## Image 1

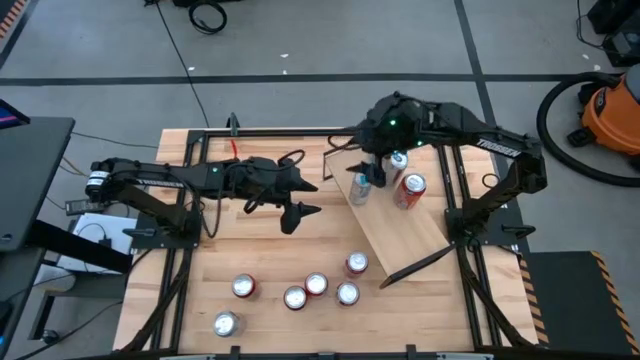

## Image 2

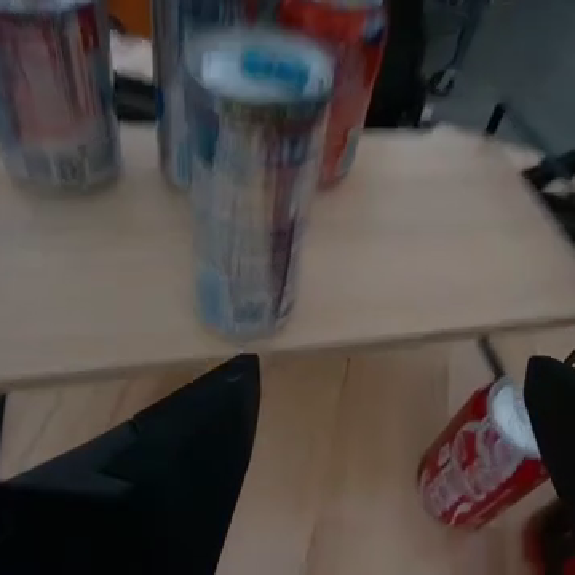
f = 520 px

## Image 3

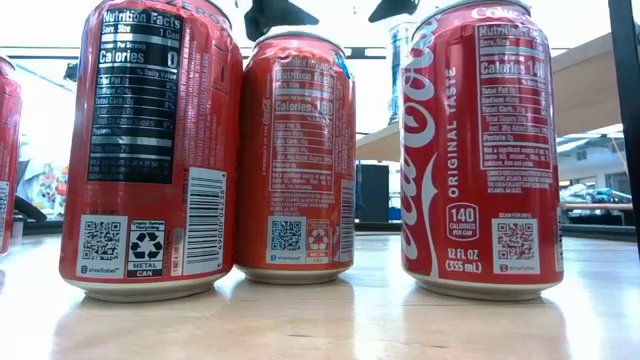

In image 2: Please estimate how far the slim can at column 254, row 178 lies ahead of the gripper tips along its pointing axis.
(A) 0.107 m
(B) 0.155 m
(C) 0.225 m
(A)
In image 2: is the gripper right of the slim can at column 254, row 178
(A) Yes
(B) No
(A)
